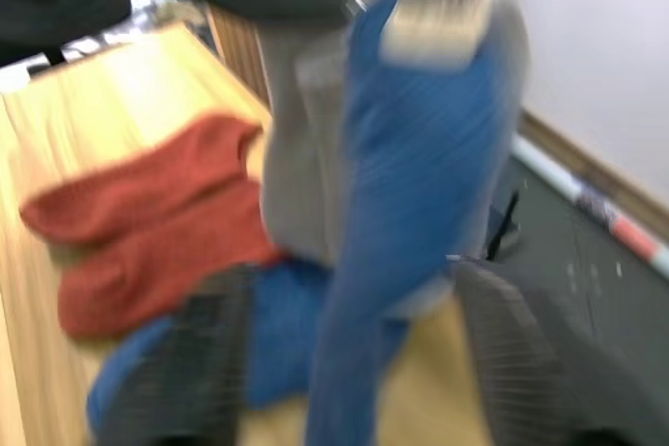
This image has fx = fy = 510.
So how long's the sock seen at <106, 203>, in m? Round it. 0.19m
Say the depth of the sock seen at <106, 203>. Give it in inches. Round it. 15in
